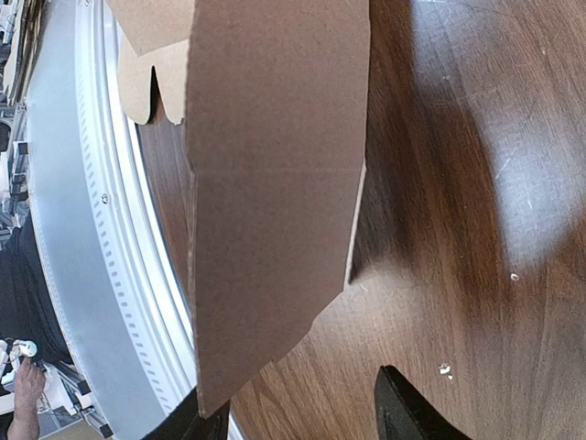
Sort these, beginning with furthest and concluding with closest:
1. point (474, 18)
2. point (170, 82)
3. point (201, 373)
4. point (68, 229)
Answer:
point (68, 229) > point (170, 82) > point (474, 18) > point (201, 373)

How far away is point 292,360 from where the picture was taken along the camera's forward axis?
0.177 meters

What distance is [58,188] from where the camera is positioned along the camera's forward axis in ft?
1.217

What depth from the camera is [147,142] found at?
0.740 feet

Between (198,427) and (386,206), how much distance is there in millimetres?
115

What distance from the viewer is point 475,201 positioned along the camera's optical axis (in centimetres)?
11.5

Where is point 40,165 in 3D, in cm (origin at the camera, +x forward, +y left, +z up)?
(43.8, 48.1, 9.9)

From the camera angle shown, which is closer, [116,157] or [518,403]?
[518,403]

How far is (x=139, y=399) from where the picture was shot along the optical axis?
0.315 meters

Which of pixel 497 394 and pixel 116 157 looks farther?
pixel 116 157

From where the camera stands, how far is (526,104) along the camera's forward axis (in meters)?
0.098

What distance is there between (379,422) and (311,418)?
0.108m

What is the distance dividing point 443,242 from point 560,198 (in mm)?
56

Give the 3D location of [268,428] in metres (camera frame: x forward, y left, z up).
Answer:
(0.194, 0.021, -0.156)

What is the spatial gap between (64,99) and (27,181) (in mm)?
377

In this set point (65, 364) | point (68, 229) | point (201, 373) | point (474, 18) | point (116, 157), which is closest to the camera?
point (201, 373)

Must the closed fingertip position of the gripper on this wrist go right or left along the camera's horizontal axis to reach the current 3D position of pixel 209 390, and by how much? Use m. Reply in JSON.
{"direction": "left", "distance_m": 0.025}

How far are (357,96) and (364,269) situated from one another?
0.260 ft

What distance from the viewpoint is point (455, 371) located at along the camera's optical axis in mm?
123

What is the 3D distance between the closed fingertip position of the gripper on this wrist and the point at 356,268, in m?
0.070

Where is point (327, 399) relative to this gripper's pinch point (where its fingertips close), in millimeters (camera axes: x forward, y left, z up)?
(73, -16, -54)

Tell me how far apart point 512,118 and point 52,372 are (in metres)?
0.950

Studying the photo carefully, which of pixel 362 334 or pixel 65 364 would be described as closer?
pixel 362 334

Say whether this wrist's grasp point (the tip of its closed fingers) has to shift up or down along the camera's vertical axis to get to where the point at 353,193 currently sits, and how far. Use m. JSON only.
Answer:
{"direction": "up", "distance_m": 0.065}

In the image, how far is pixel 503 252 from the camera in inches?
4.33

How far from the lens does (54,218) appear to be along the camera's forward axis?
40.2cm

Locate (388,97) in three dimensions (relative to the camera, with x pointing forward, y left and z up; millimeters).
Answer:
(131, -42, 55)
